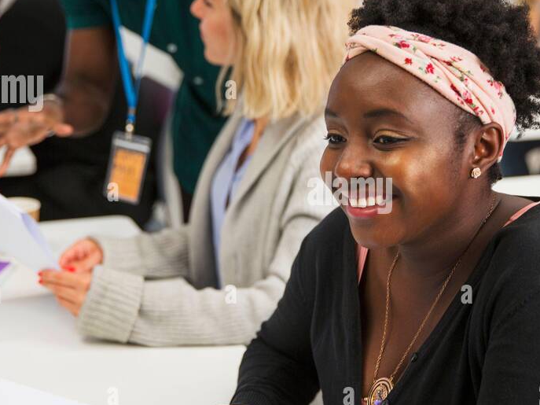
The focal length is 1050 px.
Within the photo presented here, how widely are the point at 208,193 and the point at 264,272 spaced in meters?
0.29

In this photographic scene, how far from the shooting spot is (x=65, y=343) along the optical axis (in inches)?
72.8

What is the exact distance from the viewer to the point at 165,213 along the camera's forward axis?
334cm

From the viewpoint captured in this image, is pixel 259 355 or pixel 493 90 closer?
pixel 493 90

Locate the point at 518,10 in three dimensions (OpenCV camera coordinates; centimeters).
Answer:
(31, -24, 130)

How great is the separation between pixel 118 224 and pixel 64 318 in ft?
1.98

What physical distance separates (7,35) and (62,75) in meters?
0.23

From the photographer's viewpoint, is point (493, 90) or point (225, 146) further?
point (225, 146)

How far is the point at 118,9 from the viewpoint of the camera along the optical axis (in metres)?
2.69

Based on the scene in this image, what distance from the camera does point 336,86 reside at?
1258mm

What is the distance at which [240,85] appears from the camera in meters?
2.01

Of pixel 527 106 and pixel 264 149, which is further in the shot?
pixel 264 149

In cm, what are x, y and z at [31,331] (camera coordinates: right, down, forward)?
(-43, 23, 191)

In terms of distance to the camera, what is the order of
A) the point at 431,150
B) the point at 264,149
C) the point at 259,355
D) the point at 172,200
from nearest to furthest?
the point at 431,150 < the point at 259,355 < the point at 264,149 < the point at 172,200

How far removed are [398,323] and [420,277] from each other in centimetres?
7

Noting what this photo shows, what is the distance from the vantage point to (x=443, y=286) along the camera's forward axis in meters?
1.32

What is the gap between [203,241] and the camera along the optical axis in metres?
2.20

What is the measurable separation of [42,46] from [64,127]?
0.94 metres

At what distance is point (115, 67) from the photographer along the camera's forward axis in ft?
9.50

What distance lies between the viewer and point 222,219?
2.13 metres

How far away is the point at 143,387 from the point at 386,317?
1.54 ft

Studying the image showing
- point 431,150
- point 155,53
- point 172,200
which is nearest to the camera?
point 431,150

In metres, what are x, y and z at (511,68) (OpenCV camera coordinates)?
(0.29, -0.16, 1.26)
